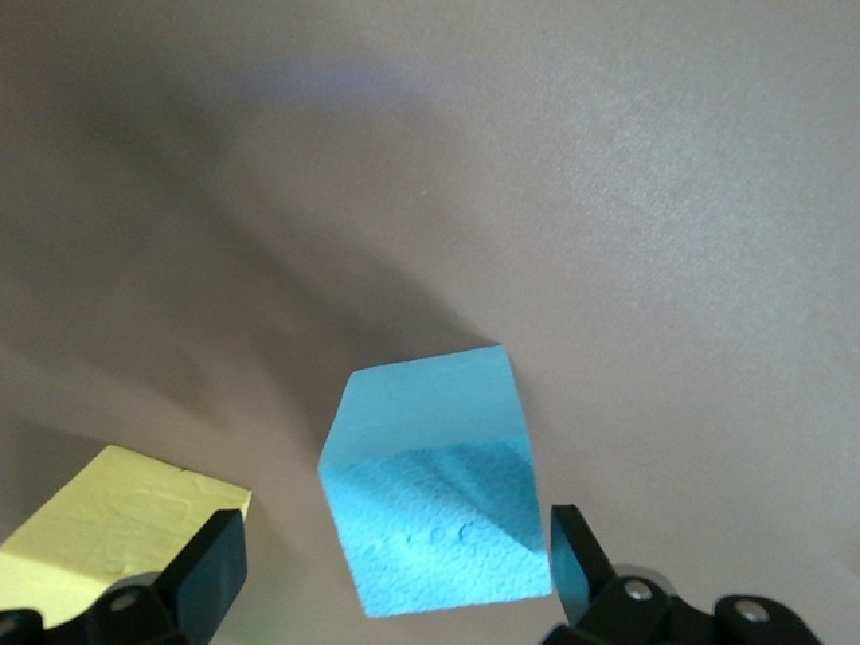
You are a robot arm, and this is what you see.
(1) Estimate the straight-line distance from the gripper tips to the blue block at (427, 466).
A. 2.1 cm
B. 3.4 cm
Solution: B
